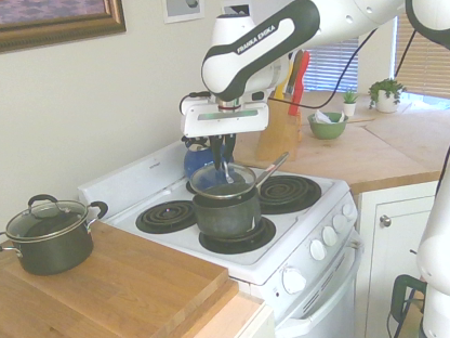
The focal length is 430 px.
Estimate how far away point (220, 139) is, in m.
0.978
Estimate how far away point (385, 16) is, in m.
0.617
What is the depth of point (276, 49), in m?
0.676
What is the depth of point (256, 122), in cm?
98.2
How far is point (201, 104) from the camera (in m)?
0.919
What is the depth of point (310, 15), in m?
0.632
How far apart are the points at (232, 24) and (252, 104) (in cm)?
18.2
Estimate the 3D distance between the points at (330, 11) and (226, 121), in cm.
37.7
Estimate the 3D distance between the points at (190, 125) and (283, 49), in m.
0.317
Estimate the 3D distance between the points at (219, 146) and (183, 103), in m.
0.135
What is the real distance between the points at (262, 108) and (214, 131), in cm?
11.7
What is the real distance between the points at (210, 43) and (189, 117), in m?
0.155
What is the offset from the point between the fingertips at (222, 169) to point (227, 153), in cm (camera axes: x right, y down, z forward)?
1.3, -3.7, -3.1
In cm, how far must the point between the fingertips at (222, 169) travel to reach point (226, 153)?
5.0
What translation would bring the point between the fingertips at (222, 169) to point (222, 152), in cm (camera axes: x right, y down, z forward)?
0.1, -3.9, -3.8
